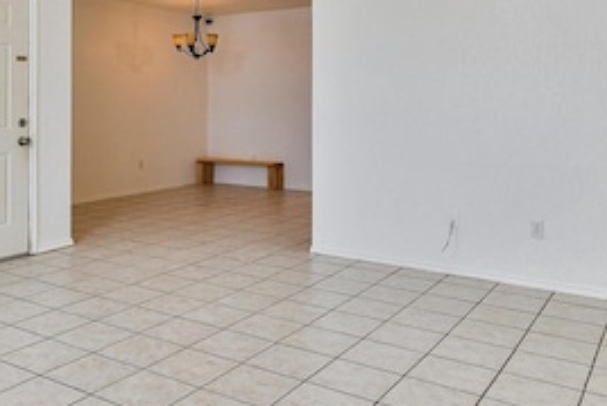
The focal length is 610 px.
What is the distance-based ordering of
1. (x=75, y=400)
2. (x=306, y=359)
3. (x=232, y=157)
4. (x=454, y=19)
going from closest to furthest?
(x=75, y=400) → (x=306, y=359) → (x=454, y=19) → (x=232, y=157)

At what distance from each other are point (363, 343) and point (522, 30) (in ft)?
7.43

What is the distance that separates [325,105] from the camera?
4.72 meters

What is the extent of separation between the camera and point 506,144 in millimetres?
4219

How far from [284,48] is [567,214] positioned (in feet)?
16.5

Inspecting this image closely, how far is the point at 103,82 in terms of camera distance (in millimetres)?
7065

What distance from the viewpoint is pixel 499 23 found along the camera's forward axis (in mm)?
4117

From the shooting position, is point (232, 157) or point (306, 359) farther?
point (232, 157)

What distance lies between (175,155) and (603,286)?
5.68 m

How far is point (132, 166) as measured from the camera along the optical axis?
769 centimetres

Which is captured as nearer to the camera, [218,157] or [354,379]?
[354,379]

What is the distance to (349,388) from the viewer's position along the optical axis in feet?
8.98

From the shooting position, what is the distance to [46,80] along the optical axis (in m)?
4.52

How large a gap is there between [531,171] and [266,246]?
81.8 inches

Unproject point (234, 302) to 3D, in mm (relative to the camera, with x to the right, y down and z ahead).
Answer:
(-443, 576, 3726)

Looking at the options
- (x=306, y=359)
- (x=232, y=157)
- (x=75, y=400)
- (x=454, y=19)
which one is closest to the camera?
(x=75, y=400)

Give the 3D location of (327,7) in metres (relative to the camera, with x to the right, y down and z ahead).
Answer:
(0.16, -1.49, 4.58)

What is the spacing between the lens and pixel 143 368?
2.78 meters

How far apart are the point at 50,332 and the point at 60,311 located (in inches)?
12.4

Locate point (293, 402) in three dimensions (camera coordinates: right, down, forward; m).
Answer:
(-0.07, 0.78, 2.59)

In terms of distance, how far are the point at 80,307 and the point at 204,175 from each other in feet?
17.7

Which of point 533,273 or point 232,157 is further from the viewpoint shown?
point 232,157

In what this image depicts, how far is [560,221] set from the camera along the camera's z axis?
4.16m
